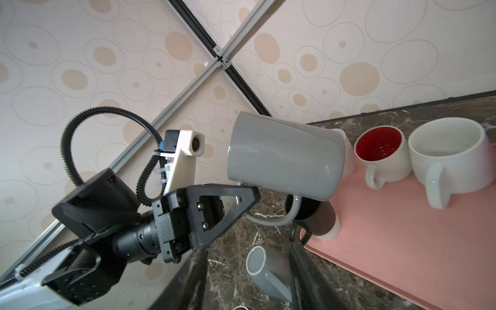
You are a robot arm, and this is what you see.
Scanning the photo bottom row first and moving up, which gets encountered earlier, the mug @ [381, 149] or the handle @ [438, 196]?
The handle
If a fog effect that thickens with distance were added to this image, which of the handle or the mug would stay more clearly visible?
The handle
For someone facing the lens head-on, which arm, left or right, could reach the handle without crossing their body?
Left
In a depth map from this camera where larger values mean farther, would the mug have a smaller value than the handle?
No
If objects in the photo were listed from top to bottom, which of the handle or the mug would come earlier?
The mug
If a perception system reported the handle's side relative to the gripper in the camera view without error, which side would it report, right or left?
Right
